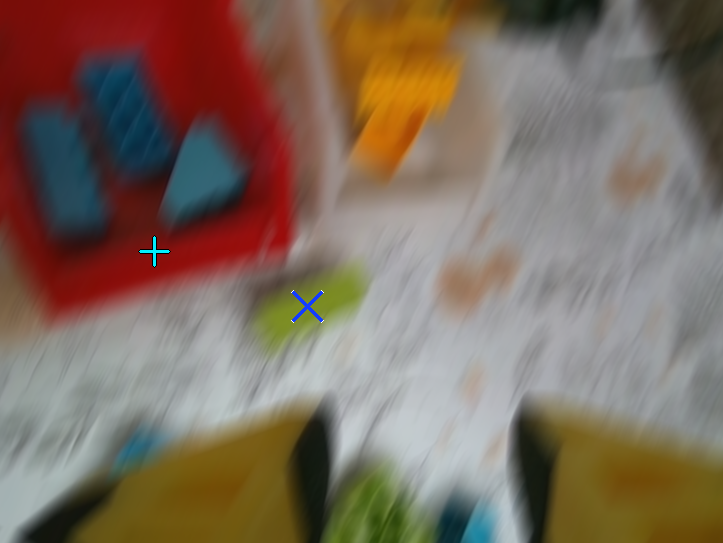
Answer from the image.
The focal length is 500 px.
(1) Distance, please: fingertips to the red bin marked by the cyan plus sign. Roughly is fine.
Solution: Approximately 198 millimeters.
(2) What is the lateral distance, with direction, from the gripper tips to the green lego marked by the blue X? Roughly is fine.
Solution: It's 61 millimeters to the left.
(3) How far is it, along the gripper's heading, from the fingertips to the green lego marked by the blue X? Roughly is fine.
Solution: I'd say 165 millimeters.
